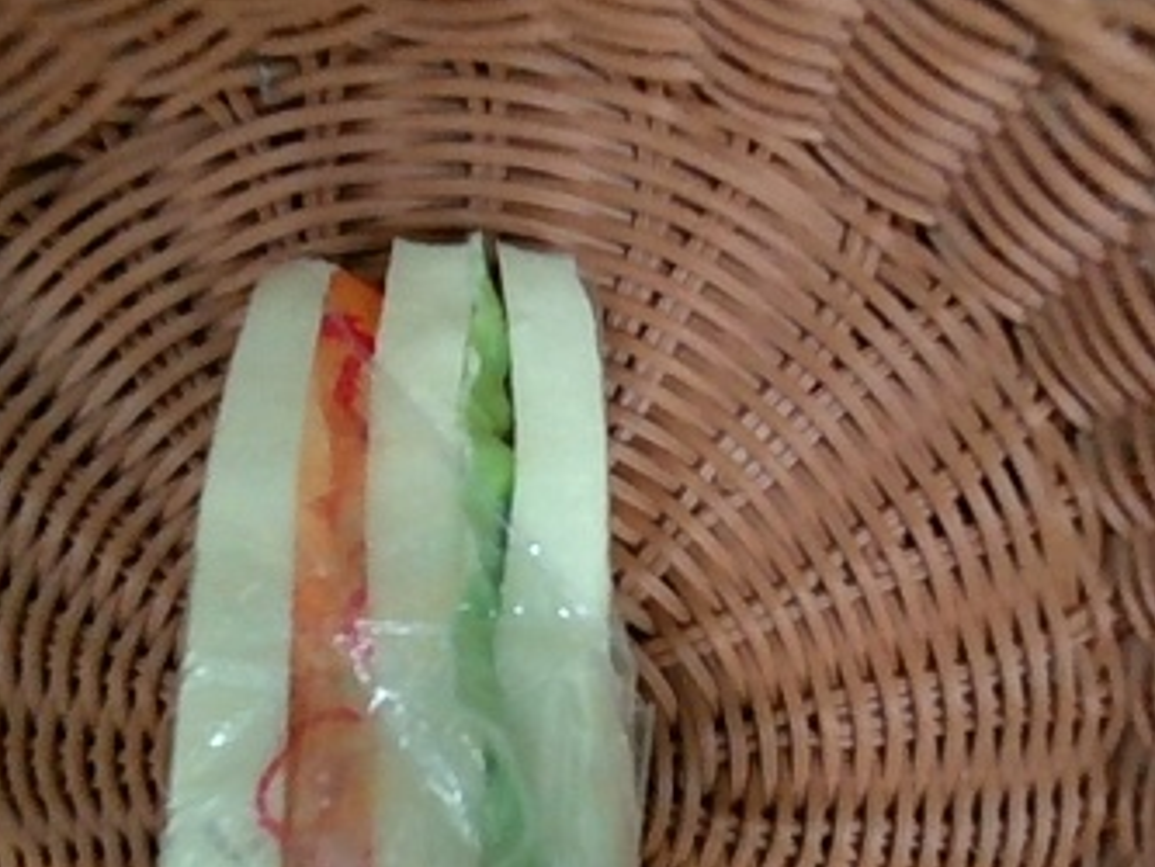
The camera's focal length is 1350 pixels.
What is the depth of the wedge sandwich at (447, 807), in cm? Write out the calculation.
True span ≈ 5.4 cm
Edges: (167, 801), (635, 812)
Span in pixels = sqrt((635 - 167)^2 + (812 - 801)^2) = 468 px
Distance = focal length * true span / span in pixels = 1350 * 5.4 / 468 = 15.6 cm
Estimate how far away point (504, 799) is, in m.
0.156
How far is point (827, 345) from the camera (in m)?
0.208
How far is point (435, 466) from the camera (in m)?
0.164
